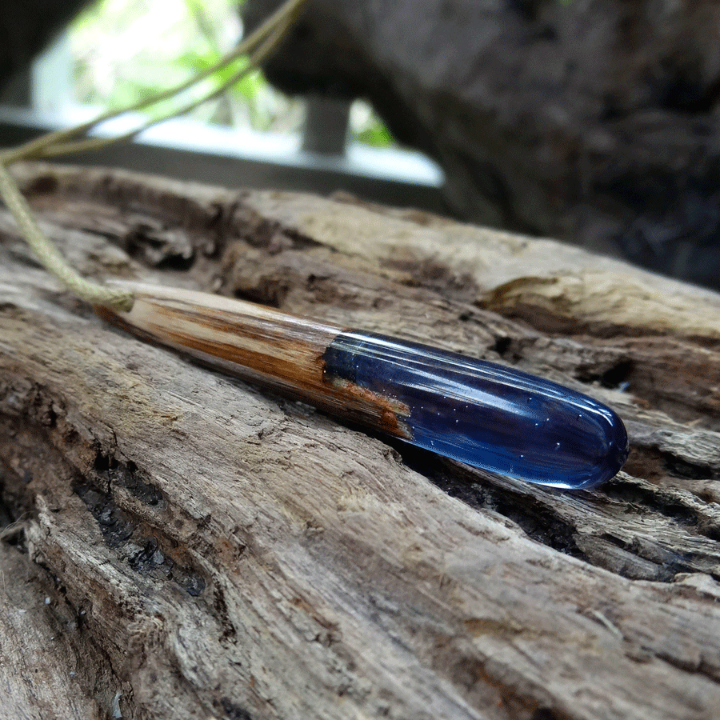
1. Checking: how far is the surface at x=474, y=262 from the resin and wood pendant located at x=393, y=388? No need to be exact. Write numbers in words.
twenty-nine millimetres
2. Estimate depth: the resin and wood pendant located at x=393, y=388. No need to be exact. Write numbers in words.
ninety-five millimetres
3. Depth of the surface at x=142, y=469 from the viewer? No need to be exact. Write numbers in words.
ninety-five millimetres
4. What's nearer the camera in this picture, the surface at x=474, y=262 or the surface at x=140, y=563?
the surface at x=140, y=563
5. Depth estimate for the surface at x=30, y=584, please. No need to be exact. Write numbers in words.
ninety-four millimetres
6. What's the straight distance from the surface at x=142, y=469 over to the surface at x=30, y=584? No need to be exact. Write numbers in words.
sixteen millimetres
